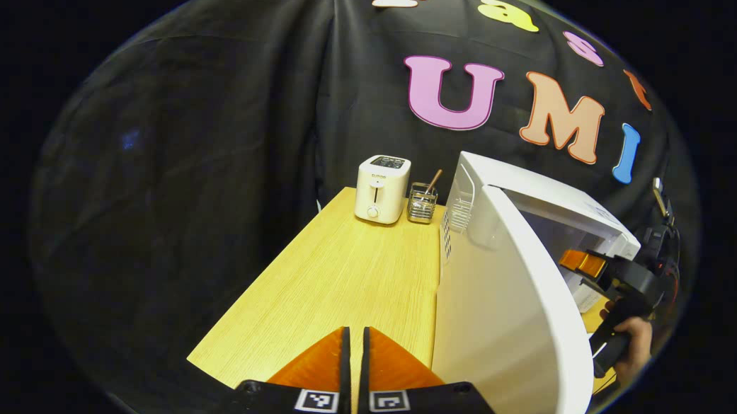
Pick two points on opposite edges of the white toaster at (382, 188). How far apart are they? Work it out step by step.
Real span: about 12.3 cm
Edge pixels: (357, 184), (405, 193)
Span in pixels = sqrt((405 - 357)^2 + (193 - 184)^2) = 49 px
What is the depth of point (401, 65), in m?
0.544
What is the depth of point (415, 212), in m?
0.619
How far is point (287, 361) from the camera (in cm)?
25.4
